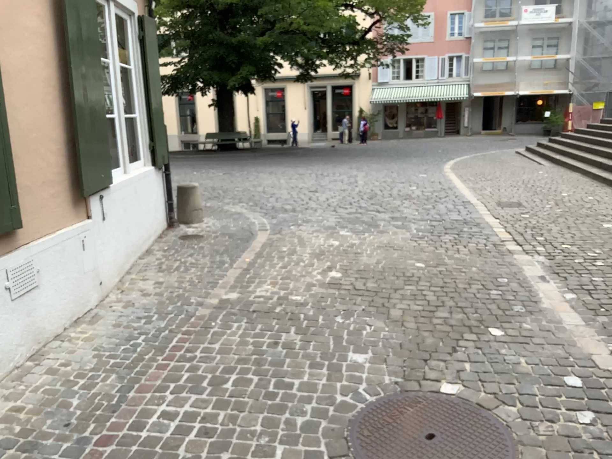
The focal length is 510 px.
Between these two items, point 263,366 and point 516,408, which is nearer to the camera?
point 516,408

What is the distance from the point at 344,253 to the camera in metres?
4.97

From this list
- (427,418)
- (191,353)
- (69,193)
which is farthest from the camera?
(69,193)

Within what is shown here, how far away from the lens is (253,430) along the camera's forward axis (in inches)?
92.4

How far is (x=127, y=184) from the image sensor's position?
15.6ft

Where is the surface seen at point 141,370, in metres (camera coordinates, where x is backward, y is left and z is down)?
(-2.89, 0.90, 0.79)

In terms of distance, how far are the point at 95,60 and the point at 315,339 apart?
3058 mm

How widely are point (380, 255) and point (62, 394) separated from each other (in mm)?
3051

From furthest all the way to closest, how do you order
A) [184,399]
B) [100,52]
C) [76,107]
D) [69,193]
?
1. [100,52]
2. [76,107]
3. [69,193]
4. [184,399]

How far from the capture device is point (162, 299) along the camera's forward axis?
3891mm

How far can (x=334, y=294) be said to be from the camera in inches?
157

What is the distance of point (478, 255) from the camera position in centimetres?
480

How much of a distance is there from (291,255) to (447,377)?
2413 millimetres

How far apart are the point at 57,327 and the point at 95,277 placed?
641 millimetres

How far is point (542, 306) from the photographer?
3691mm

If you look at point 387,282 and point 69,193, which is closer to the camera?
point 69,193

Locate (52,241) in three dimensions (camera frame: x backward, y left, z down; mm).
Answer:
(-3248, 1571, 74)

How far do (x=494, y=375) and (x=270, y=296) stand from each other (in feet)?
5.80

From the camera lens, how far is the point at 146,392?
268 cm

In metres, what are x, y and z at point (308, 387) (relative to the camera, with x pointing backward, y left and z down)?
(-2.69, -0.04, 0.82)

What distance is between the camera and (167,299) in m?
3.89

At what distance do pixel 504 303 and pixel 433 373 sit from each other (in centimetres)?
123

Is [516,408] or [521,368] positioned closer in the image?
[516,408]
